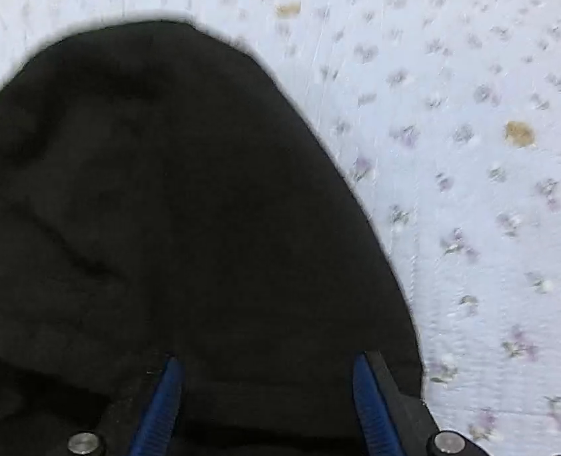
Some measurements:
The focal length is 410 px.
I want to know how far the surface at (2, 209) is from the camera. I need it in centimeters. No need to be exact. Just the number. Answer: 18
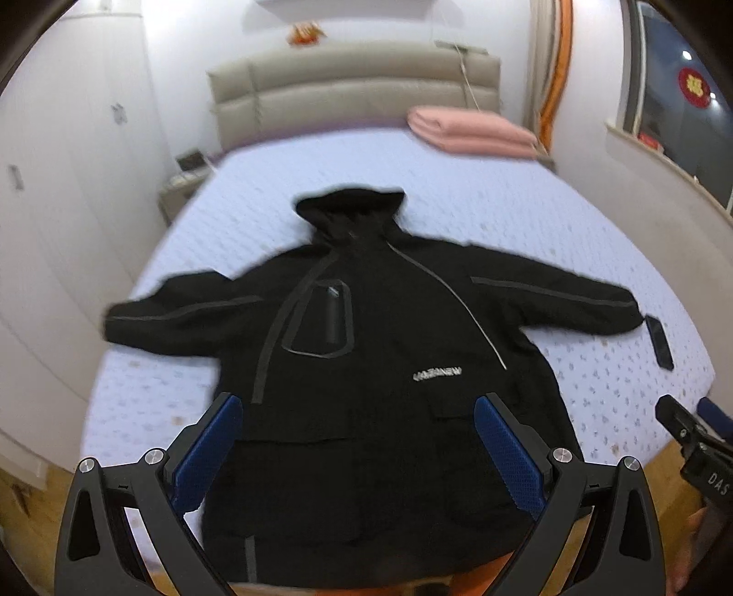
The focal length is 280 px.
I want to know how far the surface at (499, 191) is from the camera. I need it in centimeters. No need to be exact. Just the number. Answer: 86
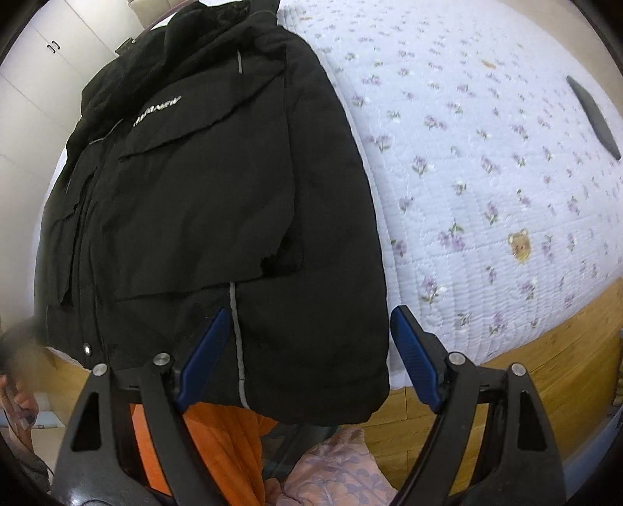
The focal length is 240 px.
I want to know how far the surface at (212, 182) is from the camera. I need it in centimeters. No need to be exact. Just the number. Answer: 14
